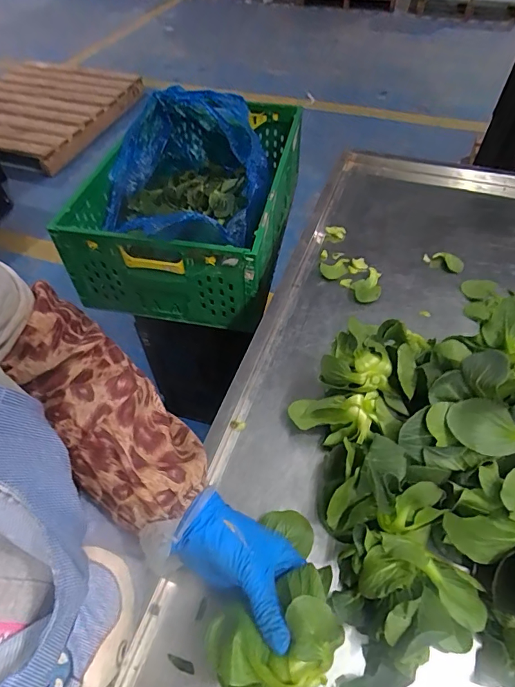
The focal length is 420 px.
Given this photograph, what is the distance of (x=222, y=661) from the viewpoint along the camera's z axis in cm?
29.2

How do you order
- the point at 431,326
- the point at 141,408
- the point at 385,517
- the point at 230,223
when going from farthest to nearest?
1. the point at 230,223
2. the point at 431,326
3. the point at 385,517
4. the point at 141,408

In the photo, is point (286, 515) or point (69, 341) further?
point (286, 515)

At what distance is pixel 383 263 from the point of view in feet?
2.13

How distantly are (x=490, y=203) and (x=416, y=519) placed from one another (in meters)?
0.66

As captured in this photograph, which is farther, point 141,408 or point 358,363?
point 358,363

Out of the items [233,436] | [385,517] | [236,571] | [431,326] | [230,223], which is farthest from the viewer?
[230,223]

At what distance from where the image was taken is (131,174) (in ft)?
3.21

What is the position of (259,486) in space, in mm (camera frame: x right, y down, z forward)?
(2, 150, 444)

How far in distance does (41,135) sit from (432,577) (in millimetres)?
2684

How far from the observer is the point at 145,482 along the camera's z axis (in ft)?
1.00

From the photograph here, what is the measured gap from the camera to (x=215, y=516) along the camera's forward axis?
0.33 m

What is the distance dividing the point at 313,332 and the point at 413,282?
0.594 feet

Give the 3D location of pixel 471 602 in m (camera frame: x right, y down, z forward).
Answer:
(0.181, 0.219, 0.357)

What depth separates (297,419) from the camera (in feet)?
1.55

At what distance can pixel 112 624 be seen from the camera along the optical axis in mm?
296

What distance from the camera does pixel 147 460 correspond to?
12.76 inches

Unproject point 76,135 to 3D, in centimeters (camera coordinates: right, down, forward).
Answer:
(-99.4, -113.9, 231.9)

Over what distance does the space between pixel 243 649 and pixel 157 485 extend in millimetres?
125

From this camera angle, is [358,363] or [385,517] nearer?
[385,517]

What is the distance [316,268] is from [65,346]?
40.6cm

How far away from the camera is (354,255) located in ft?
2.19

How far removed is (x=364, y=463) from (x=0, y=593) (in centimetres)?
30.2
